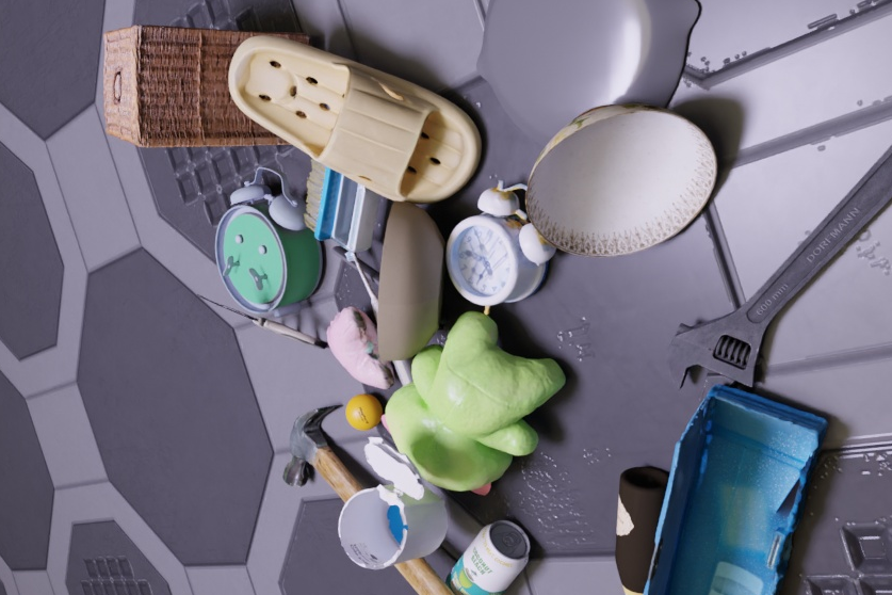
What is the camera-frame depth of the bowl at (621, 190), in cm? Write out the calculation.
Opposite edges: (527, 181), (715, 180)
Real span across the view ≈ 14.7 cm
Span in the image = √((715 − 527)² + (181 − 180)²) = 188 px
Focal length ≈ 980 px
Distance = focal length × real span / span in the image = 980 × 14.7 / 188 = 76.6 cm
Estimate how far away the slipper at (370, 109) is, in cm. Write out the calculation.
Opposite edges: (232, 55), (472, 176)
Real span across the view ≈ 25.0 cm
Span in the image = √((472 − 232)² + (176 − 55)²) = 269 px
Distance = focal length × real span / span in the image = 980 × 25.0 / 269 = 91.1 cm
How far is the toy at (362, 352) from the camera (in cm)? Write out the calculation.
Opposite edges: (348, 306), (379, 389)
Real span across the view ≈ 9.5 cm
Span in the image = √((379 − 348)² + (389 − 306)²) = 89 px
Distance = focal length × real span / span in the image = 980 × 9.5 / 89 = 104.6 cm
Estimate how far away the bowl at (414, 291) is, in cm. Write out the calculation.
Opposite edges: (415, 204), (399, 361)
Real span across the view ≈ 14.8 cm
Span in the image = √((415 − 399)² + (361 − 204)²) = 158 px
Distance = focal length × real span / span in the image = 980 × 14.8 / 158 = 91.8 cm
